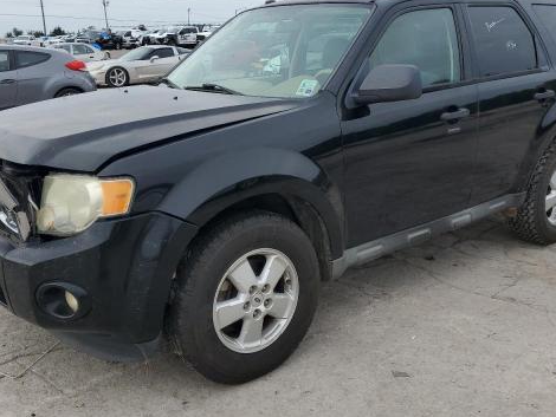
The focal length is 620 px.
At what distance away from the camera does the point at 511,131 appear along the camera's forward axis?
4114mm

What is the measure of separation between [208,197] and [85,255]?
54 cm

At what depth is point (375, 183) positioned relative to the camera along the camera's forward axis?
3340 millimetres

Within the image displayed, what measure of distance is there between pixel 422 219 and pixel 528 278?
3.35 feet

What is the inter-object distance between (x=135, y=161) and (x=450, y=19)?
2326mm

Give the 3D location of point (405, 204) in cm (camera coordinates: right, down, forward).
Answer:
(73, -2, 354)

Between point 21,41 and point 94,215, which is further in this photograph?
point 21,41

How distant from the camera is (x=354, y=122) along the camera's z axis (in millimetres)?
3195

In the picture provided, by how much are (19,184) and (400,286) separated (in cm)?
244

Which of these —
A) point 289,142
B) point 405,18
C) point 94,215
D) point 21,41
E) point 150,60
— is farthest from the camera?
point 21,41

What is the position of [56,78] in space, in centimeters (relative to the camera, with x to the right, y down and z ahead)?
(-383, -225, 1062)

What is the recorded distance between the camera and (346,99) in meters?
3.17

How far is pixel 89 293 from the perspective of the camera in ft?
8.14

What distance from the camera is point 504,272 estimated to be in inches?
168

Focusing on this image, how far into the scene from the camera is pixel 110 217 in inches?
96.4

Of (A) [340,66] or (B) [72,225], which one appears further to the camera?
(A) [340,66]

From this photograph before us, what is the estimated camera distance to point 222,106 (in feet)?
9.98

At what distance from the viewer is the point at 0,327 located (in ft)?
11.5

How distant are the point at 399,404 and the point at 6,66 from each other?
952 centimetres

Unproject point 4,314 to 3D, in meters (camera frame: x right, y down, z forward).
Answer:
(-1.61, 0.62, 3.67)

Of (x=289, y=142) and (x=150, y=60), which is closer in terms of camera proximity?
(x=289, y=142)

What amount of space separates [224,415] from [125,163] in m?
1.18

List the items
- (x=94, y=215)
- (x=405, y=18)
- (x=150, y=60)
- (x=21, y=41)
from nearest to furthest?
(x=94, y=215)
(x=405, y=18)
(x=150, y=60)
(x=21, y=41)
